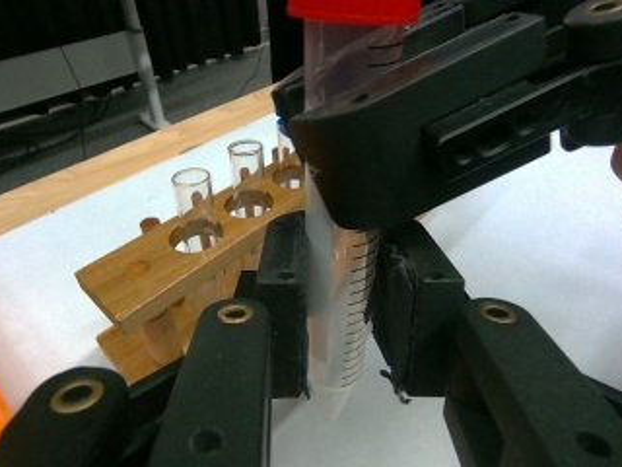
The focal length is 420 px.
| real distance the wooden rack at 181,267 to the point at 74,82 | 1652 mm. |
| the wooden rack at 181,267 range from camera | 162 mm. |
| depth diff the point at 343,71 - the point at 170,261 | -98 mm. |
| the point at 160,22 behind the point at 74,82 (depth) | 535 mm. |
